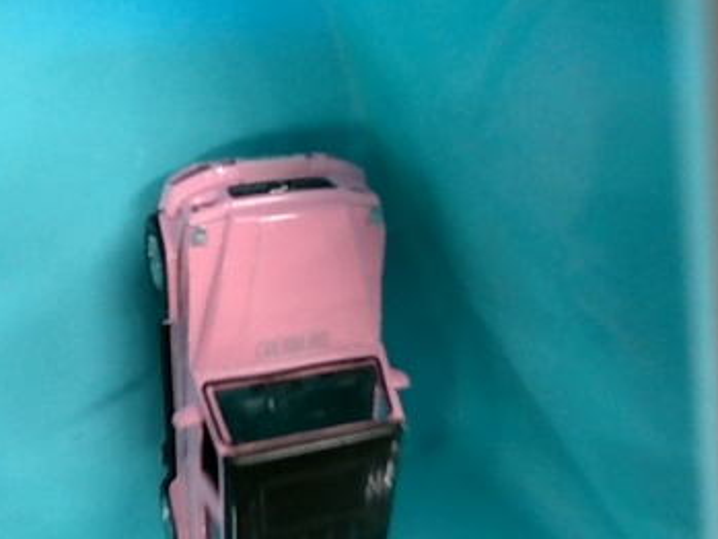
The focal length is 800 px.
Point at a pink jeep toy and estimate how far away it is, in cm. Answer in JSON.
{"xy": [284, 416], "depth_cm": 19.3}
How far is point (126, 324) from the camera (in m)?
0.22
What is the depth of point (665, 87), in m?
0.12
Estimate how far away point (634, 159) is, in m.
0.13
